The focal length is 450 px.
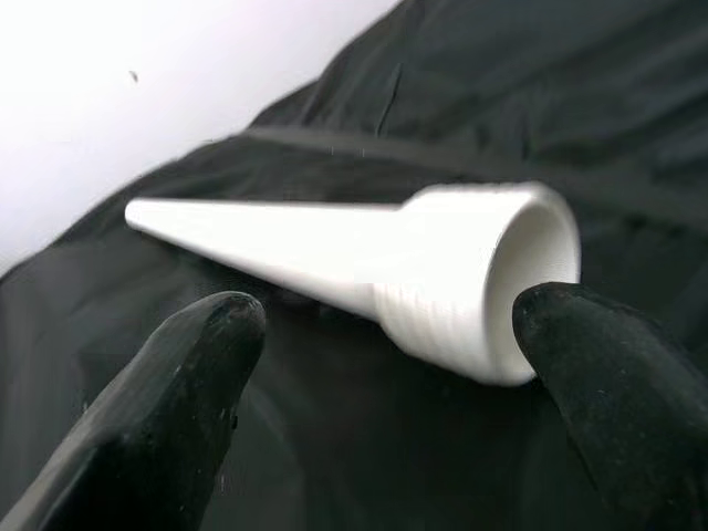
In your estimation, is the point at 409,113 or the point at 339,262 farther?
the point at 409,113

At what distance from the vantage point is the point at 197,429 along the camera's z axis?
0.220ft

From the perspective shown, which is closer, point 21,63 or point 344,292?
point 344,292

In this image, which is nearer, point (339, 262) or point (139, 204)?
point (339, 262)

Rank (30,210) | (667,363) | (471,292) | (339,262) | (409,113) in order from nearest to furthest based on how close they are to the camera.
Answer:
(667,363) → (471,292) → (339,262) → (409,113) → (30,210)

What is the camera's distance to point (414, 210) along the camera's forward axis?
0.406 ft

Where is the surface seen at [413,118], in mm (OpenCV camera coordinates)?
(39, -94, 296)

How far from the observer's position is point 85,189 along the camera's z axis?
454 mm

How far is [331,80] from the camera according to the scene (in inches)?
18.80

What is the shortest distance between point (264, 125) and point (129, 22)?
0.157 metres

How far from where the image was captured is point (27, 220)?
0.440 metres

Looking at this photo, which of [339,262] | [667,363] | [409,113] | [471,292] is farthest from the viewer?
[409,113]

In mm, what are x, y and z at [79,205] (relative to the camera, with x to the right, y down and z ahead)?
(-282, -57, 455)

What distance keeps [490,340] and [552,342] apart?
0.019 meters

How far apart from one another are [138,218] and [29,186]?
0.618ft

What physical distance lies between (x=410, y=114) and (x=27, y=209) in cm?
38.9

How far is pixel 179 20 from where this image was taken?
446 millimetres

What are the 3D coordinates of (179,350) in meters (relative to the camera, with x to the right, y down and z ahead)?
(-0.027, 0.014, 0.069)

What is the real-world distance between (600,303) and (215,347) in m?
0.067

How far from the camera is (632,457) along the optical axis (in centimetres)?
6.4

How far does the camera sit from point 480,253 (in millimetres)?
97

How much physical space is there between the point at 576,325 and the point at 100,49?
0.500 m

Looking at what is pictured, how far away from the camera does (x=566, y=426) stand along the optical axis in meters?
0.082
